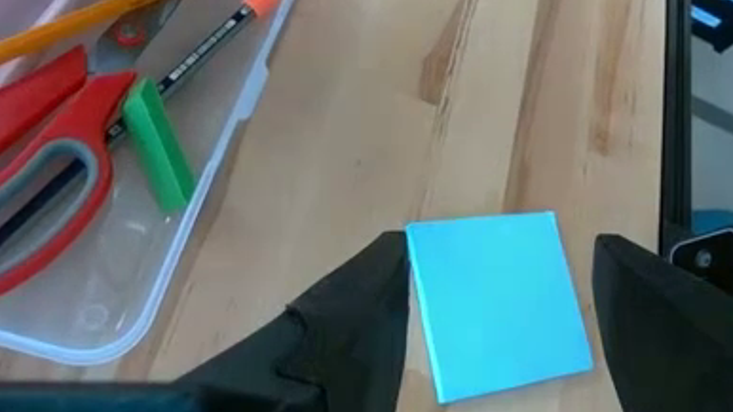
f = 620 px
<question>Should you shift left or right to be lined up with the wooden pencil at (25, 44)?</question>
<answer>left</answer>
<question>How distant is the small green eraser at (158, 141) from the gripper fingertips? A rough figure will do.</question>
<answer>165 mm from the fingertips.</answer>
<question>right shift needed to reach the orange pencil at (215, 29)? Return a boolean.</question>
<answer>False</answer>
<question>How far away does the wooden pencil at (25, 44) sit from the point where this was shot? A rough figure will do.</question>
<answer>That's 218 mm.</answer>
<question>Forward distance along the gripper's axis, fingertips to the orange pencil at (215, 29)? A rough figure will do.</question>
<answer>178 mm forward.</answer>
